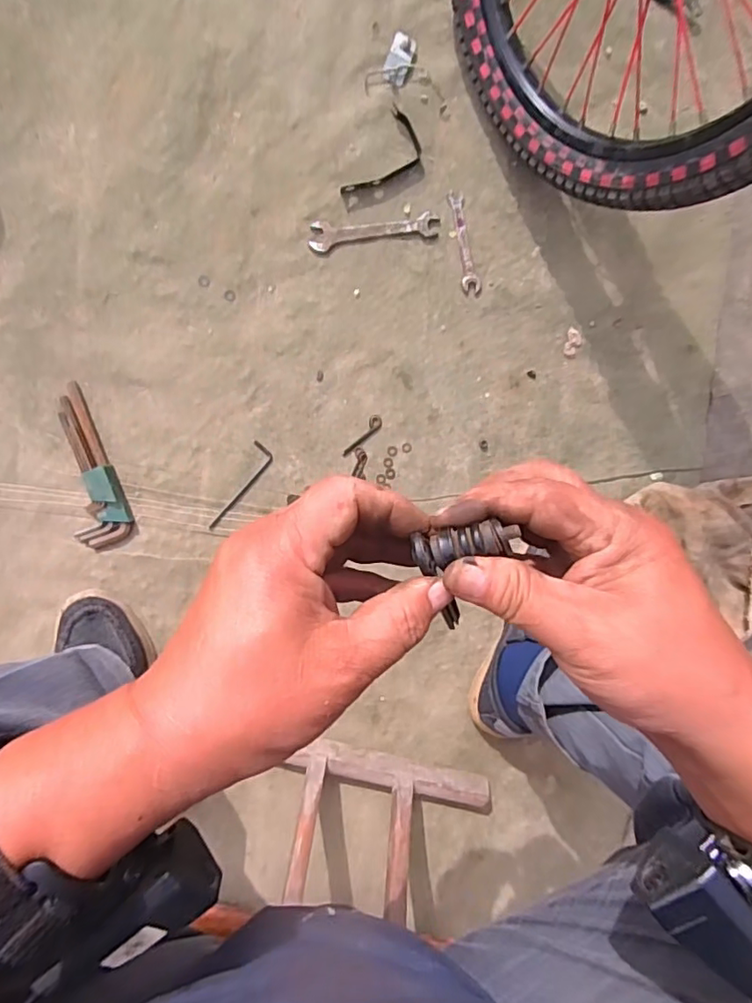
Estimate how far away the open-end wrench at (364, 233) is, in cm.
65.7
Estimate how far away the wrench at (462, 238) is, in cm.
67.1
